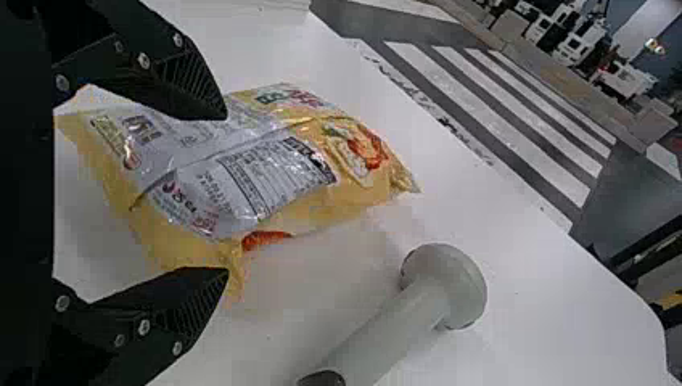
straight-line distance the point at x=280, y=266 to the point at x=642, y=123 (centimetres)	668.6
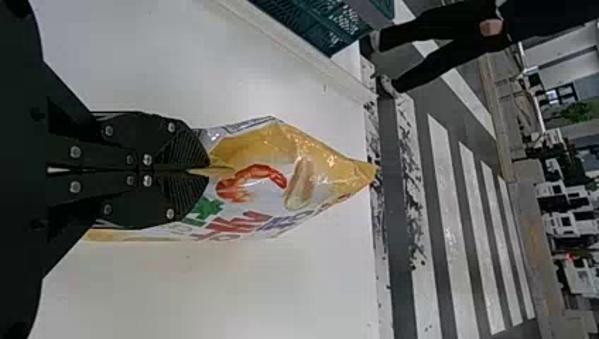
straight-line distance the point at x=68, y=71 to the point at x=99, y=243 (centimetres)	17.5
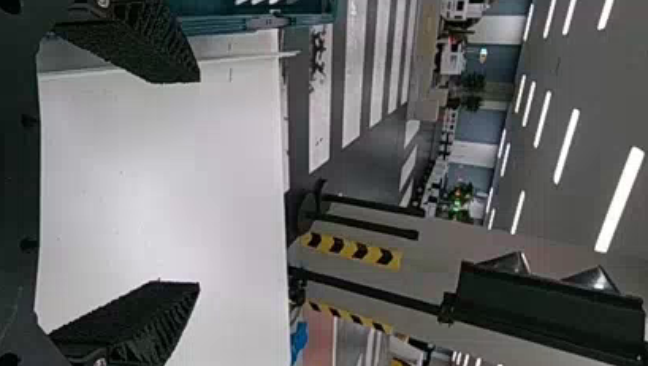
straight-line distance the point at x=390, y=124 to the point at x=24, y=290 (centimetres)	534.8
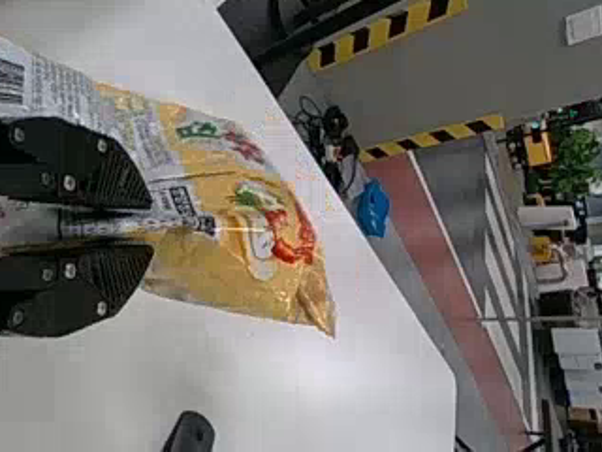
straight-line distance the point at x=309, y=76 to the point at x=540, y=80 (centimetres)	109.3
